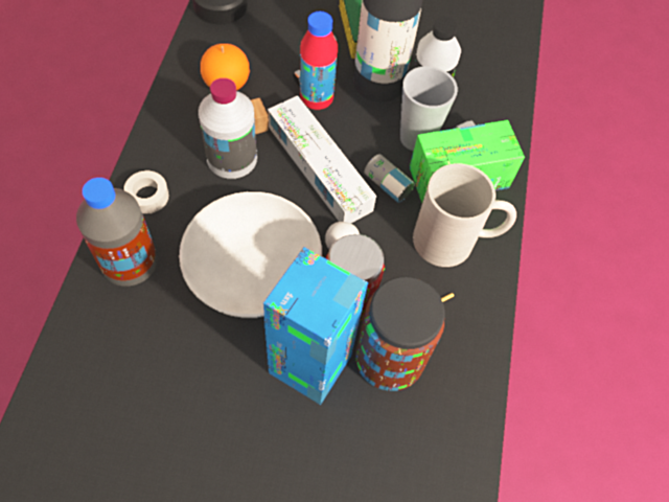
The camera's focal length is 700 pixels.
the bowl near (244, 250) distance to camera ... 870 millimetres
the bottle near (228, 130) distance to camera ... 838 millimetres
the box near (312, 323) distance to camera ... 618 millimetres
